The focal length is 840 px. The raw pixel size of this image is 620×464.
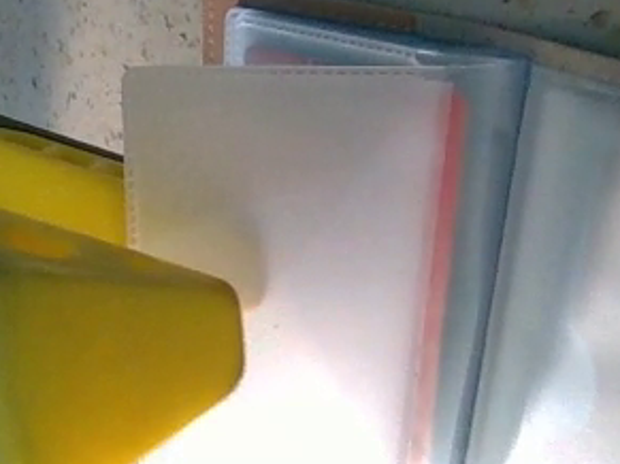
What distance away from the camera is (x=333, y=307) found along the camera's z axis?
0.470 feet

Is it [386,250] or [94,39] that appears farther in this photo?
[94,39]

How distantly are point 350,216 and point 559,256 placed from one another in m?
0.034

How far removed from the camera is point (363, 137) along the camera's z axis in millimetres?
132

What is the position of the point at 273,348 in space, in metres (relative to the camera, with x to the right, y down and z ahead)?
(-0.007, 0.020, 0.143)

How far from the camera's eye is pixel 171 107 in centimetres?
12.3

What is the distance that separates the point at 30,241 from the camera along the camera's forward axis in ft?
0.329

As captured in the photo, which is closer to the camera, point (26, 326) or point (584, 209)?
point (26, 326)

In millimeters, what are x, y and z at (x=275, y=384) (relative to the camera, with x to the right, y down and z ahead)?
(-6, 26, 146)

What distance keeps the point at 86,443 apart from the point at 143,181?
47 mm

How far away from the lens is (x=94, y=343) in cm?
9.7

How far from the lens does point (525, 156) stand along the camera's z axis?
5.70 inches

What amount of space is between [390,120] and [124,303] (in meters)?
0.054

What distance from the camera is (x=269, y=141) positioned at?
0.128 m

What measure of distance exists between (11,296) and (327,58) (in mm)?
89

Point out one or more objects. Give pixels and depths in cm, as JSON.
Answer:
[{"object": "blank sleeve", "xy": [290, 224], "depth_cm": 13.6}]

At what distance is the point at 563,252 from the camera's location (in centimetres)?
14.2

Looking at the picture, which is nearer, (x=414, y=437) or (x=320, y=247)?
(x=320, y=247)
